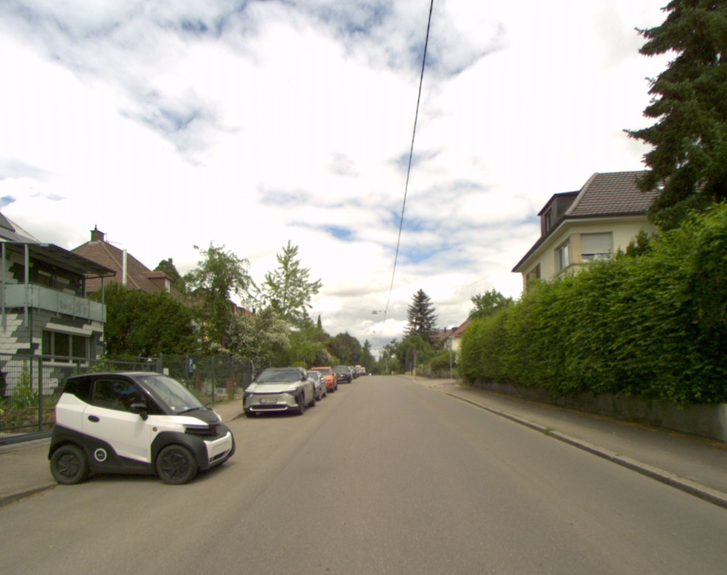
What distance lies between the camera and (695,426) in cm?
704

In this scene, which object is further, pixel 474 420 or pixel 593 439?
pixel 474 420

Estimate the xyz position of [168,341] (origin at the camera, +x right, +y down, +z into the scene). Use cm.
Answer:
(-1114, 319, 2470)

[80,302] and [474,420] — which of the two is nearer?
[474,420]

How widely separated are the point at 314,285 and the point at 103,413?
88.6 feet

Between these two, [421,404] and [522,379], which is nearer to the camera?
[522,379]

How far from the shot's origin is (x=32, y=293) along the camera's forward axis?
58.4ft

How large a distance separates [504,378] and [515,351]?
9.03 ft

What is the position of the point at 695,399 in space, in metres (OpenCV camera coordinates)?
(5.46, 1.84, 6.78)

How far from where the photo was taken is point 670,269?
7.56 m

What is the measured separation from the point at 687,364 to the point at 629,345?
1215 millimetres

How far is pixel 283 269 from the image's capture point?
3376 cm

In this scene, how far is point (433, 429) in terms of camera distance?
10540mm

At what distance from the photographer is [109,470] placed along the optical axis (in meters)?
5.49

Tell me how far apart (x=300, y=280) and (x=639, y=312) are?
95.3 feet

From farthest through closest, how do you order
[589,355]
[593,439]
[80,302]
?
[80,302]
[589,355]
[593,439]

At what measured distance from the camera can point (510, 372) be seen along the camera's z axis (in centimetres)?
1520

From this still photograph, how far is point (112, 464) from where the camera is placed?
18.1ft

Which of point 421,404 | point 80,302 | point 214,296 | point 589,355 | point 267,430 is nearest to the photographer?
point 589,355

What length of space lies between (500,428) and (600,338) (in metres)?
3.40

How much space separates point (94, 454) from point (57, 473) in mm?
642

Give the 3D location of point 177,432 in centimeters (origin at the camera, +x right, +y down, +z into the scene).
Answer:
(-252, 197, 562)

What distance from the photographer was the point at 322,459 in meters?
7.41
